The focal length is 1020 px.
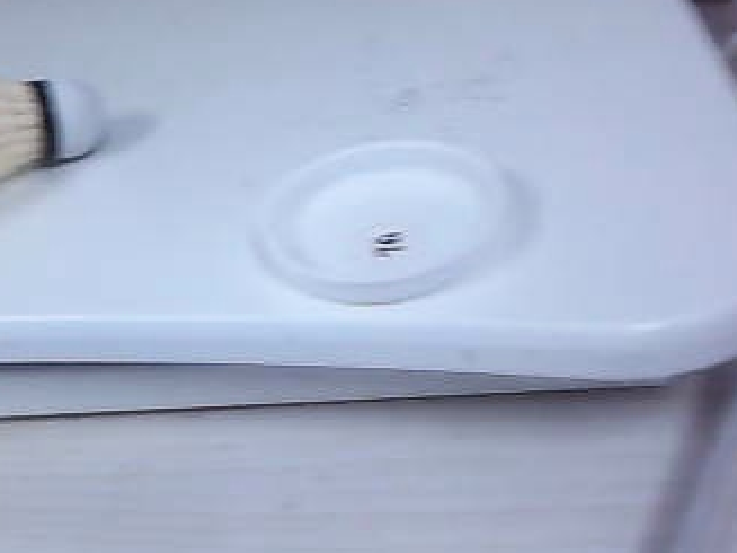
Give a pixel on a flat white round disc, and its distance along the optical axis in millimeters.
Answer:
(388, 220), 293 millimeters

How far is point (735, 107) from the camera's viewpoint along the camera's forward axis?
326mm

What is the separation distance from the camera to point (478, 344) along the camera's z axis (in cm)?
25.8

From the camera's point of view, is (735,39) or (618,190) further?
(735,39)

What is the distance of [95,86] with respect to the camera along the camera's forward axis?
0.388m

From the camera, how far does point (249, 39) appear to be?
1.324ft

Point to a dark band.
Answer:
(48, 123)

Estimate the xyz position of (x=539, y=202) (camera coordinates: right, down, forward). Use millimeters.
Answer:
(48, -21, 299)

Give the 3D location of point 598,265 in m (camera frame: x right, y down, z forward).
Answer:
(0.058, -0.003, 0.272)

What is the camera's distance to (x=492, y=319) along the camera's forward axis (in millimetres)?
260

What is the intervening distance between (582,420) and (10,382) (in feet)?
0.546

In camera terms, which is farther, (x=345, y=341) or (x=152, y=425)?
(x=152, y=425)

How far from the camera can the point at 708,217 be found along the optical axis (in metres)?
0.284

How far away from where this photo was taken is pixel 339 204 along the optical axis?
0.989 ft

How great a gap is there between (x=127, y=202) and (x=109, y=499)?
0.309 feet

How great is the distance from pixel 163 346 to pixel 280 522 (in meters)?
0.059

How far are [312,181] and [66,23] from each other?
18.6cm

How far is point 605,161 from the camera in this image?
31.0cm
